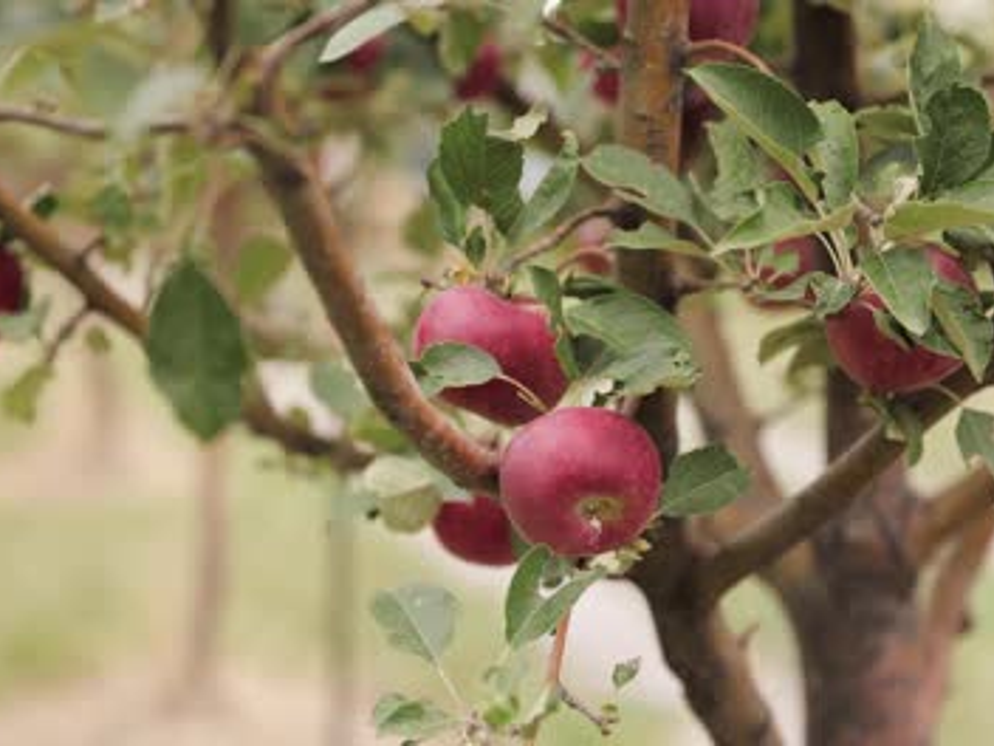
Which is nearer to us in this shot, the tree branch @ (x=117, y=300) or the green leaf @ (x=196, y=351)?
the green leaf
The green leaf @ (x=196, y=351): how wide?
roughly 0.04 meters
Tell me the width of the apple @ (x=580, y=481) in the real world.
roughly 0.07 meters
